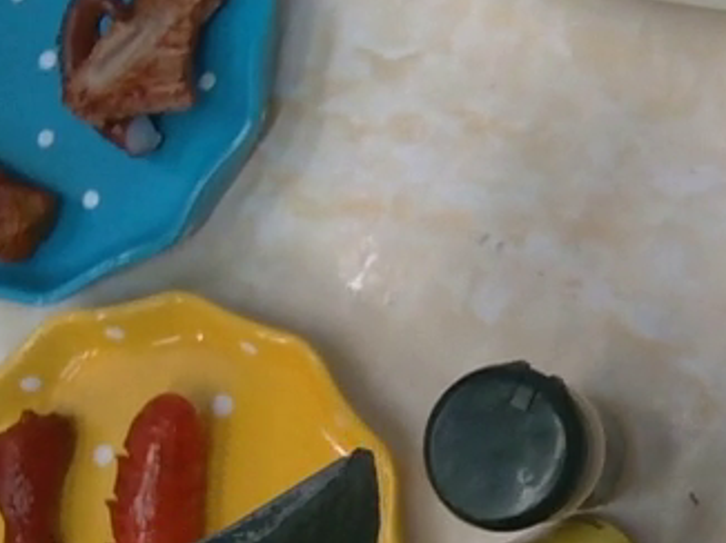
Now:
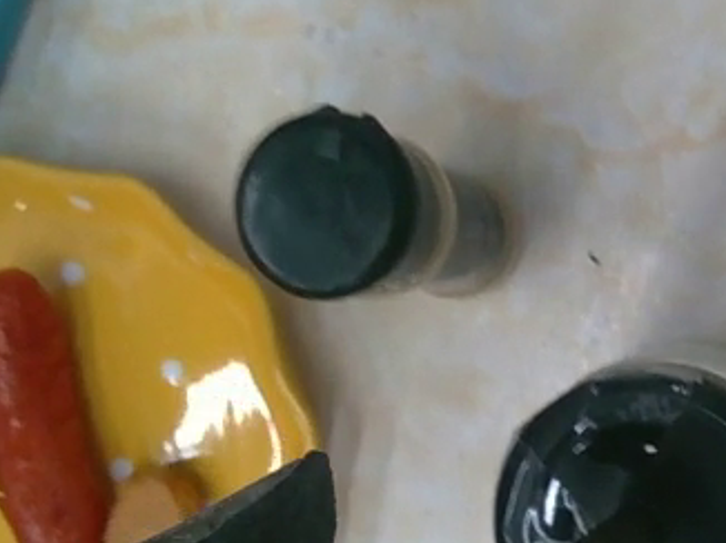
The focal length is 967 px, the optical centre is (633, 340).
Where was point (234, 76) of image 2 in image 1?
[408, 264]
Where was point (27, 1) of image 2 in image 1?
[245, 160]
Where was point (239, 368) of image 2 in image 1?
hidden
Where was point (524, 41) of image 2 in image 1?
[672, 291]
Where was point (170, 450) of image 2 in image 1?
out of view
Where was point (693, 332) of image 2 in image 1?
out of view
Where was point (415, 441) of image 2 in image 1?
out of view
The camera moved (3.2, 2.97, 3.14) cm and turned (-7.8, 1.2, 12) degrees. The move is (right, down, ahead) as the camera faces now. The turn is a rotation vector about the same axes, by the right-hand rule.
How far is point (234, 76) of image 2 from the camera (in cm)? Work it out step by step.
In image 1: (408, 264)
Lens distortion: small
Corrected for the turn = (408, 264) rotated by (7.8, -1.2, -12) degrees = (358, 182)
Disparity in x = 358 - 234 = 124 px
Pixels from centre = 358 - 633 = -275 px
Depth = (focal length * move right - pixels from centre * move ahead) / disparity = (967 * 3.2 - (-275) * 3.14) / 124 = (3094.4 - (-863.5)) / 124 = 3957.9 / 124 = 31.9 cm
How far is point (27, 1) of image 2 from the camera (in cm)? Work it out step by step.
In image 1: (245, 160)
Lens distortion: too large to triangulate
Estimated depth: about 32.0 cm
